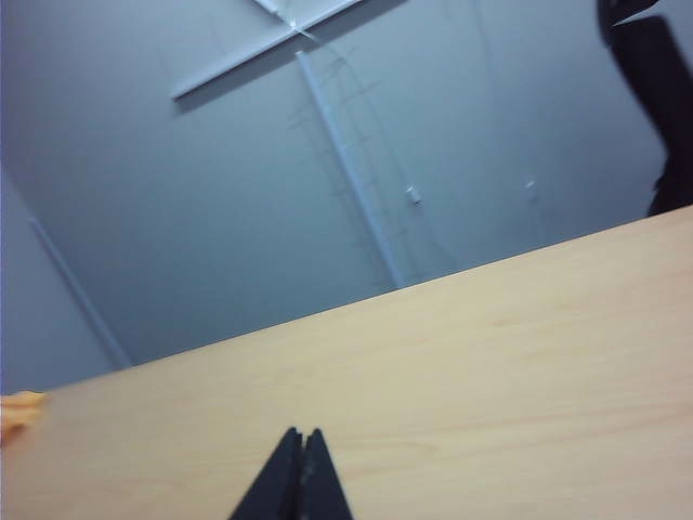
camera-to-spot at pixel 88,187 distance (feet)	7.1
depth to the spot at pixel 558,177 (feet)	6.4
Euclidean the spot at pixel 564,231–the spot at pixel 363,155 (feet)	2.9
